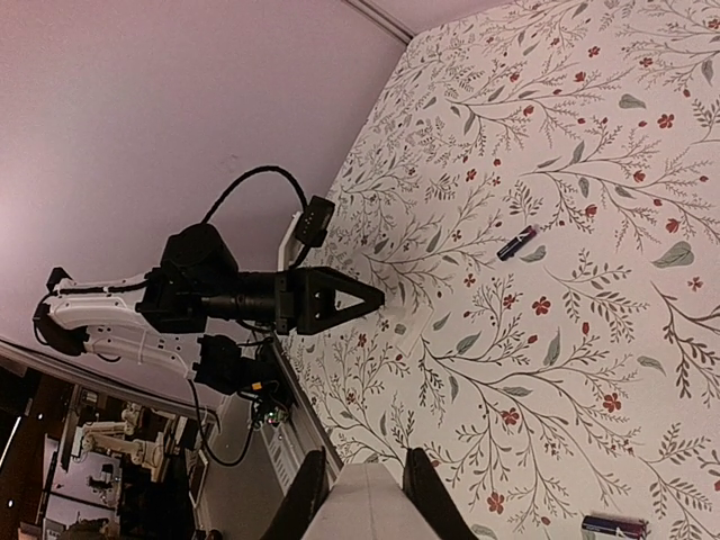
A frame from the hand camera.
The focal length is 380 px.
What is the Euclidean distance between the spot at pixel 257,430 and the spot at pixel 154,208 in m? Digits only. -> 0.47
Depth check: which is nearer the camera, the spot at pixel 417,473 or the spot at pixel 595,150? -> spot at pixel 417,473
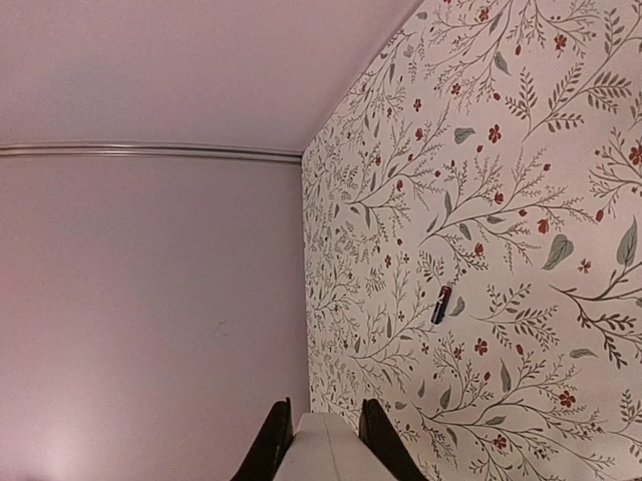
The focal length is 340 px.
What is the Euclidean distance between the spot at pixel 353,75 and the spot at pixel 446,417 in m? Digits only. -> 0.57
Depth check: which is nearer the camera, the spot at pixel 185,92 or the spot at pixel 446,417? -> spot at pixel 446,417
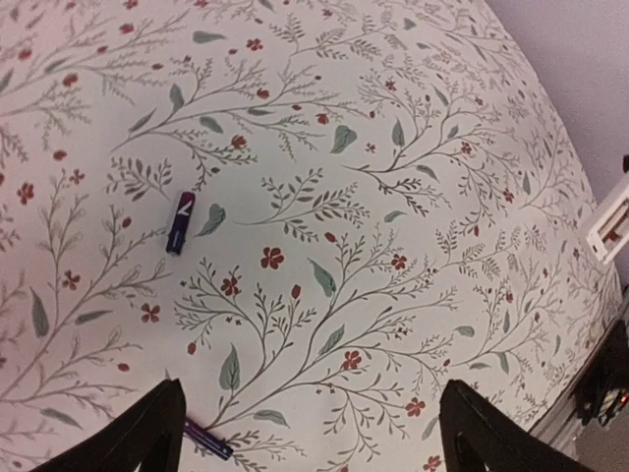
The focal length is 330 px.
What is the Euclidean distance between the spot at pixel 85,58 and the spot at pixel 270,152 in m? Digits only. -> 0.20
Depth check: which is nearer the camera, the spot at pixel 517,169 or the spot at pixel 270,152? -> spot at pixel 270,152
